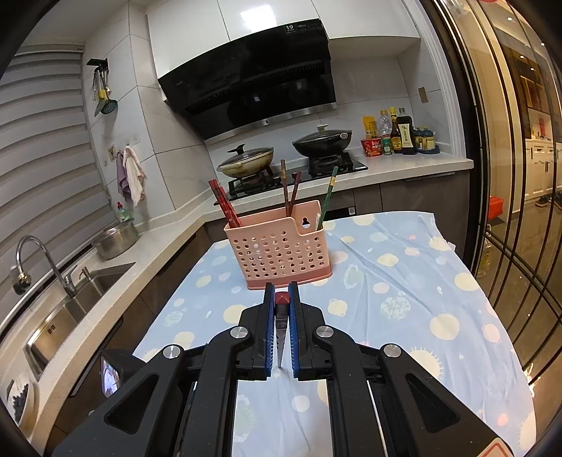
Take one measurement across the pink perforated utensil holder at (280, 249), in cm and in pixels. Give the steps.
Actual size ≈ 17.8 cm
Edge pixels: (237, 258), (325, 238)
Size in the image = √((325 − 237)² + (258 − 238)²) = 90 px
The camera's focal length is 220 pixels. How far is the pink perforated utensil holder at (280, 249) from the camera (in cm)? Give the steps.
Distance = focal length × actual size / size in the image = 220 × 17.8 / 90 = 43.5 cm
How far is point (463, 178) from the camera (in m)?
0.74
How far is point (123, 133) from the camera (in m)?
0.81
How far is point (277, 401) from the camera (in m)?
0.22
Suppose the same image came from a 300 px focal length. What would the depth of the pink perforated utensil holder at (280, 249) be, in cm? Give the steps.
Distance = focal length × actual size / size in the image = 300 × 17.8 / 90 = 59.3 cm
